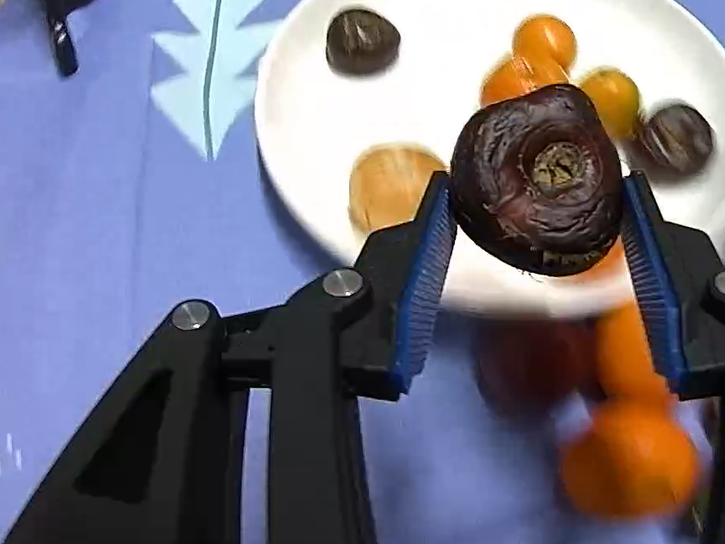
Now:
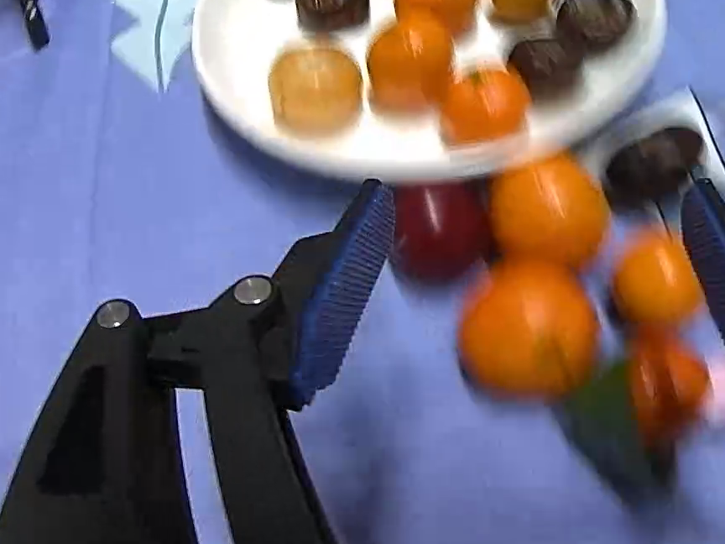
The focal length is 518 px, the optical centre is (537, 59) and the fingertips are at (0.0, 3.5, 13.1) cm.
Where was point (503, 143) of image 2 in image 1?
[604, 282]
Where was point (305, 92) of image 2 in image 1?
[395, 200]
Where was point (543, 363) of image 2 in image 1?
[650, 497]
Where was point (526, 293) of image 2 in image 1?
[637, 436]
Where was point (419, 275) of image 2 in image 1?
[514, 406]
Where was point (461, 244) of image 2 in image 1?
[559, 381]
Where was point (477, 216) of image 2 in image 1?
[579, 356]
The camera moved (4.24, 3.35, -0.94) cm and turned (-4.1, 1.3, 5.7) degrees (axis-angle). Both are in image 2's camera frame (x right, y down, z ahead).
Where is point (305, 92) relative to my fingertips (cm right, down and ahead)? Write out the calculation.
Match in image 1: (395, 200)
Lens distortion: too large to triangulate
Depth ~ 20.0 cm
Right of the camera ~ -9.7 cm
Down from the camera ~ 1.4 cm
From the fingertips = (right, down, depth) - fingertips = (-9.7, 1.4, 20.0) - (0.0, 3.5, 13.1) = (-9.7, -2.1, 6.9) cm
Would closing now pinch that exact spot? no
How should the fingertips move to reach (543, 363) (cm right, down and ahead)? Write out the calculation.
Match in image 1: (650, 497)
Lens distortion: too large to triangulate
Depth ~ 13.2 cm
Right of the camera ~ 0.2 cm
Down from the camera ~ 8.8 cm
From the fingertips = (right, down, depth) - fingertips = (0.2, 8.8, 13.2) - (0.0, 3.5, 13.1) = (0.2, 5.3, 0.1) cm
Would closing now pinch that exact spot? no
